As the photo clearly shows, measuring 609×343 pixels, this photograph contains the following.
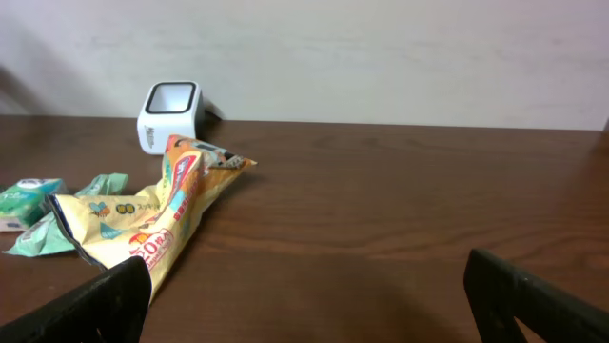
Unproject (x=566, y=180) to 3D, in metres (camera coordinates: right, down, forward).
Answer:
(0.382, 0.015, 0.441)

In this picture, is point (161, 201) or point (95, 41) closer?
point (161, 201)

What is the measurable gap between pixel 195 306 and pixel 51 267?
6.37 inches

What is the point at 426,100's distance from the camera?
1.900 ft

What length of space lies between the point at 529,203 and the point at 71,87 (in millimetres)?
802

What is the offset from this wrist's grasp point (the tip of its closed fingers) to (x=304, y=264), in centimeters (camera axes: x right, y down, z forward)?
(0.3, 5.9, 21.5)

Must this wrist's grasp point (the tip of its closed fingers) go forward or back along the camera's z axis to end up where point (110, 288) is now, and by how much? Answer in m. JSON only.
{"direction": "back", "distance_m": 0.019}

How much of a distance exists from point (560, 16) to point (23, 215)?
0.80 metres

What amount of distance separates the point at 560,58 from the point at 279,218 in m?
0.56

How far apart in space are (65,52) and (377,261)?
0.65 m

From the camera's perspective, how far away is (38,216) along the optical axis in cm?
35.0

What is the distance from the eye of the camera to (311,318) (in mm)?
260

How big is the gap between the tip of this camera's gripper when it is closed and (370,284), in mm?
217

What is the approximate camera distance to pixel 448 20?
50.4cm

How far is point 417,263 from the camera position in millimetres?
311

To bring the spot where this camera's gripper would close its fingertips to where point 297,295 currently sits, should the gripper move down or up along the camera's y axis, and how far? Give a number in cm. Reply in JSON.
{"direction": "down", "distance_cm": 7.9}

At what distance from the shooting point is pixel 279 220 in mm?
366

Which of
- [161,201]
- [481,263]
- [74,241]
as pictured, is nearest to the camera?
[481,263]

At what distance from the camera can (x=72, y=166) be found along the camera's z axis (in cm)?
47.0

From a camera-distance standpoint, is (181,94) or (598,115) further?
(598,115)

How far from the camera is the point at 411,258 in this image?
0.32m

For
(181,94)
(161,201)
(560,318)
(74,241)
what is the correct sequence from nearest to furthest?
(560,318) < (74,241) < (161,201) < (181,94)

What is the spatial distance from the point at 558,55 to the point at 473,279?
0.63m

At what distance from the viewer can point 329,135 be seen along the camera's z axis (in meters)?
0.57

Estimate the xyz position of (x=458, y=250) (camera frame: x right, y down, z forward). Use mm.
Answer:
(166, 85, 326)

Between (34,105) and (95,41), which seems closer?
(95,41)

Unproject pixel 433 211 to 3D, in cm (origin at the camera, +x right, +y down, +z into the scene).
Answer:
(16.3, 5.2, 38.1)
